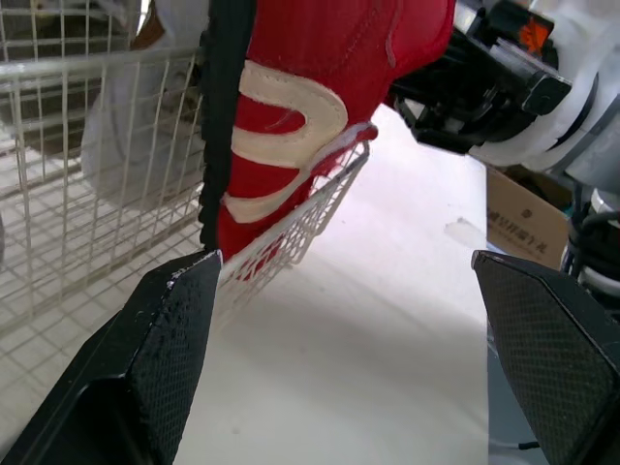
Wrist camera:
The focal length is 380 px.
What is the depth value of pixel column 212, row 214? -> 0.152 m
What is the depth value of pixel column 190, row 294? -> 0.078 m
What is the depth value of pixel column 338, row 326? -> 0.254 m
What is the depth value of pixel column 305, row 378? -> 0.215 m
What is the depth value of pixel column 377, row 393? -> 0.227 m
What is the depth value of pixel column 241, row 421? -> 0.184 m
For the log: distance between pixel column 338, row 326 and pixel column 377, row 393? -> 0.048 m
